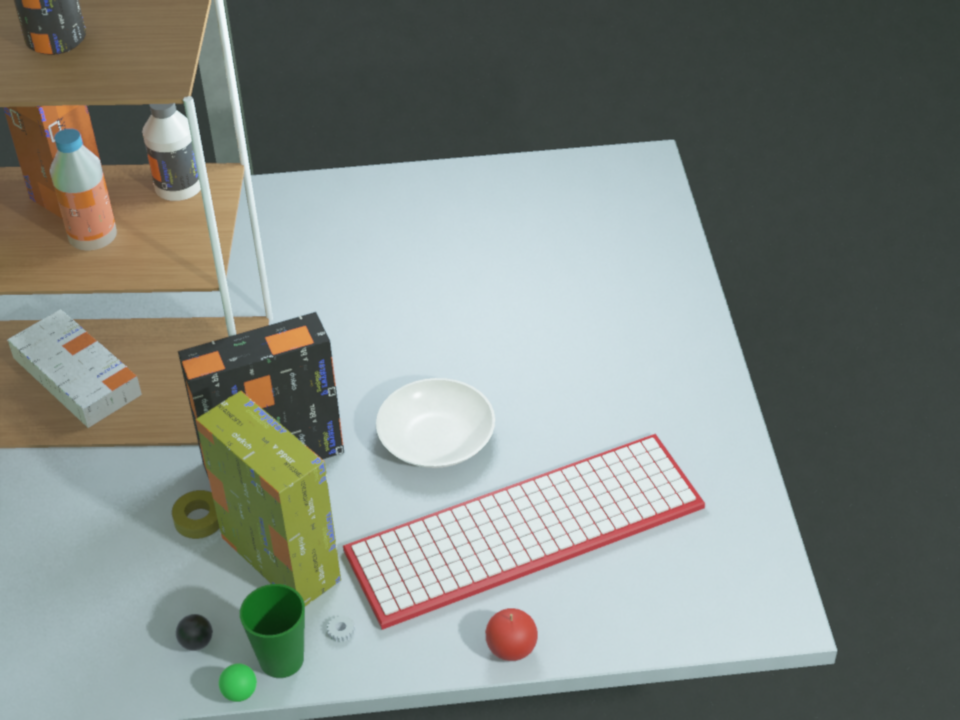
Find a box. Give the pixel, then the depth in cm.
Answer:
[272,379], 192.6 cm

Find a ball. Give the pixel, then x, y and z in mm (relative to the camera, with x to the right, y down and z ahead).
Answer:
(194, 632), at (-328, 313, 1826)

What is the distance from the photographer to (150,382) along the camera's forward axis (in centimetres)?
215.6

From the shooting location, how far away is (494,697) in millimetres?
1829

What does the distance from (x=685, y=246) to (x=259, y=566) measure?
0.819 metres

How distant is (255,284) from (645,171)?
24.82 inches

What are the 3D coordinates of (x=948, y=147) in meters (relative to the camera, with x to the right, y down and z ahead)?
(1.043, -0.473, 3.537)

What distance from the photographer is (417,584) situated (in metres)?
1.893

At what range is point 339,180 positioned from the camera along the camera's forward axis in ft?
8.081

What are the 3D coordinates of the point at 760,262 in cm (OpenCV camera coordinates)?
(57.9, -20.1, 328.3)

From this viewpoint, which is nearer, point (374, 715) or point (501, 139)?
point (374, 715)

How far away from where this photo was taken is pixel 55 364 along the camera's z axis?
2132 mm

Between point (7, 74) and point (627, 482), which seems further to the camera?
point (627, 482)

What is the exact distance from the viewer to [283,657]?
1788mm

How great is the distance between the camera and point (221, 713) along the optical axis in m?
1.794

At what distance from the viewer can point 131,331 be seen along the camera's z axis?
2228 mm

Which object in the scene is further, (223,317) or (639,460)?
(223,317)

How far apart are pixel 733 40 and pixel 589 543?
87.09 inches

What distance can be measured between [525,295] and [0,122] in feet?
6.222
